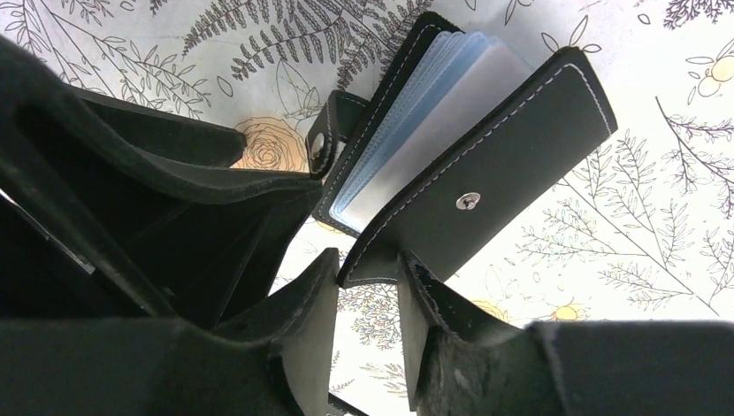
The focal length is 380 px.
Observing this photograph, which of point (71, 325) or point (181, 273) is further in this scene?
point (181, 273)

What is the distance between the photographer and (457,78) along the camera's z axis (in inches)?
5.39

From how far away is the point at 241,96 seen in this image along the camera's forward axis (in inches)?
6.56

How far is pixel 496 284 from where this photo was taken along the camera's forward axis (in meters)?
0.207

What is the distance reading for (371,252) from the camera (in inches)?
5.33

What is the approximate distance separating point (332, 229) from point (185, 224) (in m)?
0.110

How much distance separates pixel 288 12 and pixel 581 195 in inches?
5.99

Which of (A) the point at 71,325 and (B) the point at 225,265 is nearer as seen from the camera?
(A) the point at 71,325

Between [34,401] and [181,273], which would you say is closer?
[34,401]

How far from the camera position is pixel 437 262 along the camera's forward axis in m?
0.160

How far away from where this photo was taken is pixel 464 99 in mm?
140

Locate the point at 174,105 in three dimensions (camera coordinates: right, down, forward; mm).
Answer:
(-86, -45, 170)

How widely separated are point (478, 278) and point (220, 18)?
17.2cm

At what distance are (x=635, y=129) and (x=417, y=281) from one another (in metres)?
0.128

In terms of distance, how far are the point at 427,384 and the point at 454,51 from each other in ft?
0.371

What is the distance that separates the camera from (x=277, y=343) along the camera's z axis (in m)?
0.060

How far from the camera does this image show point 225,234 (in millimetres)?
108

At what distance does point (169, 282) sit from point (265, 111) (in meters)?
0.096

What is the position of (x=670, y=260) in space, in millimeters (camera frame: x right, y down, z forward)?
(156, 27, 193)

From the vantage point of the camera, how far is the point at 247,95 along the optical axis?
0.545ft

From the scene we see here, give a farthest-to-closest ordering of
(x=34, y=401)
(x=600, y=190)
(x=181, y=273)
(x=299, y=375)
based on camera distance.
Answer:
(x=600, y=190) → (x=181, y=273) → (x=299, y=375) → (x=34, y=401)

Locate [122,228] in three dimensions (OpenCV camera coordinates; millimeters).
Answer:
(-45, 4, 70)

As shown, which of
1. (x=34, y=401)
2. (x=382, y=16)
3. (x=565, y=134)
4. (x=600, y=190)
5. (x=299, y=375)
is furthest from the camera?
(x=600, y=190)
